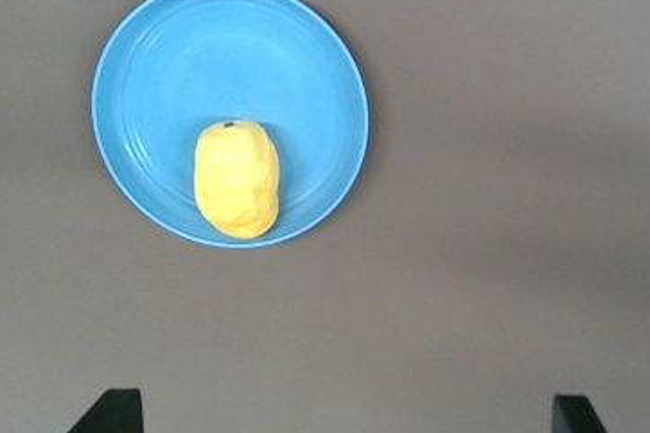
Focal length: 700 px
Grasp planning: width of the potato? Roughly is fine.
2 inches
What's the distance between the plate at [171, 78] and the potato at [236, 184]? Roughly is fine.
4 inches
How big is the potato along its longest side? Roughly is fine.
3 inches
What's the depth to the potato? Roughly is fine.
19 inches
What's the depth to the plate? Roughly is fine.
20 inches
